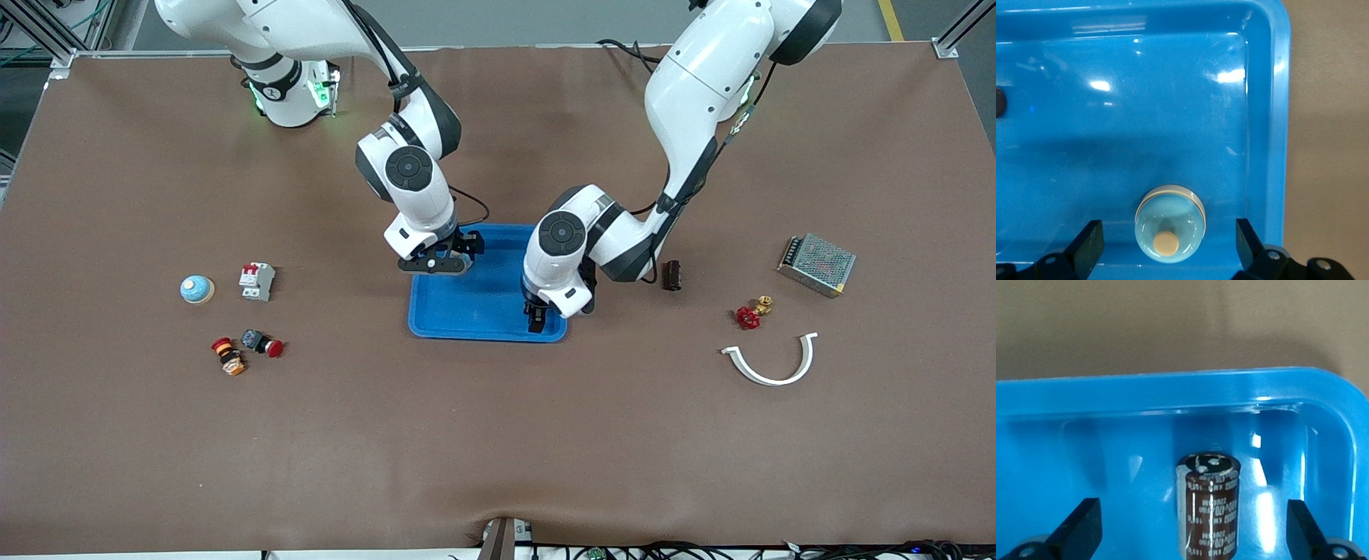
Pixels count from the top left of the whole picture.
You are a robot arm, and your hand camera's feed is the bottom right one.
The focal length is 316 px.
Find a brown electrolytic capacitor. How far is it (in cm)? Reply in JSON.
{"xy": [1211, 508], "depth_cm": 13.6}
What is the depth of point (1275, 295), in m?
0.148
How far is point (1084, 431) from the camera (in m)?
0.160
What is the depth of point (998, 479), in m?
0.165
